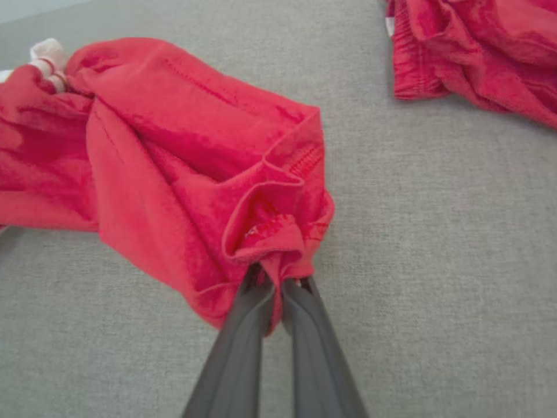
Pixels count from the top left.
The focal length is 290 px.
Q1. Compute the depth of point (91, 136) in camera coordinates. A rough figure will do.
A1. 13 cm

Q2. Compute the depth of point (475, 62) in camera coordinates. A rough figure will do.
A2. 15 cm

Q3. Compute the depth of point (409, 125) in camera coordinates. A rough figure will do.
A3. 18 cm

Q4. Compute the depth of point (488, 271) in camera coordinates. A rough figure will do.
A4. 14 cm

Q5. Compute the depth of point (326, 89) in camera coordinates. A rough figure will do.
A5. 19 cm

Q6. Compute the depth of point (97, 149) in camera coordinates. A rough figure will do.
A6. 13 cm

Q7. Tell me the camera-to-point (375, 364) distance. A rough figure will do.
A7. 13 cm

